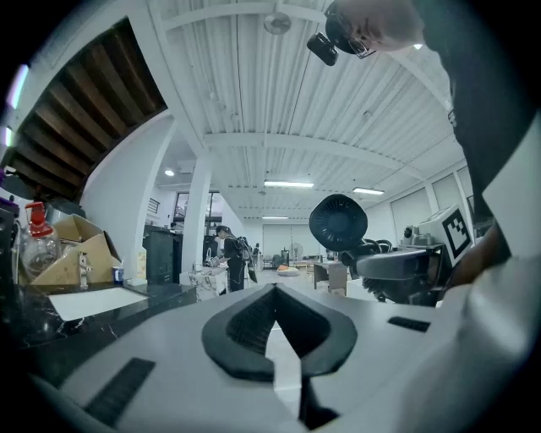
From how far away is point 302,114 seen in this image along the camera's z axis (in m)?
1.517

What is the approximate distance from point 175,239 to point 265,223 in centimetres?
398.1

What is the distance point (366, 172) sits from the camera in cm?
276.5

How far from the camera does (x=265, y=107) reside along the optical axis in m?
1.413

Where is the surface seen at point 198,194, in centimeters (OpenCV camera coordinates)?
(-116.8, -37.4, 184.9)

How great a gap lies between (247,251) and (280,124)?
6.883 ft

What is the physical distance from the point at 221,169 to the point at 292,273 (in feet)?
14.760

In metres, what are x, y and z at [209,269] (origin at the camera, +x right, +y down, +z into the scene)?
(-0.911, 0.758, 1.678)

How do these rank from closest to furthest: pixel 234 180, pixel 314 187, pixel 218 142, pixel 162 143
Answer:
1. pixel 162 143
2. pixel 218 142
3. pixel 234 180
4. pixel 314 187

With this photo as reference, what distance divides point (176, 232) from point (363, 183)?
183.37 inches

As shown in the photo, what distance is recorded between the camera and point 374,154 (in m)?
2.079

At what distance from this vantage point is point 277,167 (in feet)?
9.178

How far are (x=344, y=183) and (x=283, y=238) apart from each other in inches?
123.98

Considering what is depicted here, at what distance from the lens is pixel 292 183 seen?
278.0cm

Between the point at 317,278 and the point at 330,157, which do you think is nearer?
the point at 330,157

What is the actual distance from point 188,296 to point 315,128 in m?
2.535

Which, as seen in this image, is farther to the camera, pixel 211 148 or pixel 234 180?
pixel 234 180

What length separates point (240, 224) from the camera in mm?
5803

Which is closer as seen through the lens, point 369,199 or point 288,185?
point 288,185

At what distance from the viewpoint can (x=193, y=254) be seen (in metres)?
1.628

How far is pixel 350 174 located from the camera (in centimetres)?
297.4

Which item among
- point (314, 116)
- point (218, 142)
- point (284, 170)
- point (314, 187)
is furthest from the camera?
point (314, 187)

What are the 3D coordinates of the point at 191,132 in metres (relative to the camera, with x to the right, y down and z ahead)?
(-1.129, -1.202, 1.424)
